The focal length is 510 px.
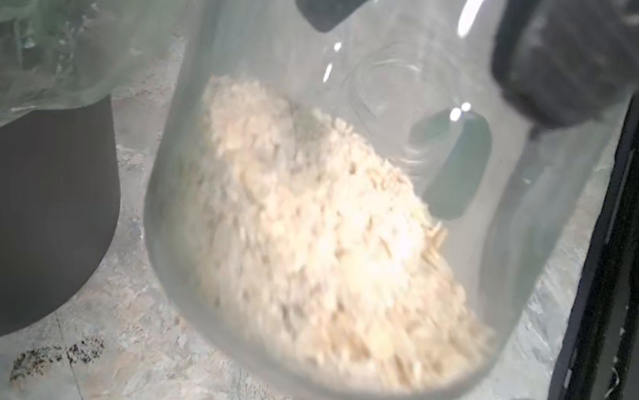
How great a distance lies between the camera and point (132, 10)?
0.573 ft

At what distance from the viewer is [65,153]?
8.50 inches

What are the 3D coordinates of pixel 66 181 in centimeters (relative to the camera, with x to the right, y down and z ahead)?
(-12.3, -0.8, 23.2)

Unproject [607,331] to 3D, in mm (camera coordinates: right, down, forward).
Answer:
(204, 85, 415)

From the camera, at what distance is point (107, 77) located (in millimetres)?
181

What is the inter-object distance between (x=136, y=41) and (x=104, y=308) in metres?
0.206

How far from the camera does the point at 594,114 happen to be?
0.071 m

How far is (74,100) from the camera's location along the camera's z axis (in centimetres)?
17.5

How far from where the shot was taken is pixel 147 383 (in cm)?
31.9

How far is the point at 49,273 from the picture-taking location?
0.278m

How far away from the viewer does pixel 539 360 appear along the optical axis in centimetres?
39.1

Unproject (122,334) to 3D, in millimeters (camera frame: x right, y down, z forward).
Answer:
(-130, 81, 327)

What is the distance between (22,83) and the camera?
0.492ft
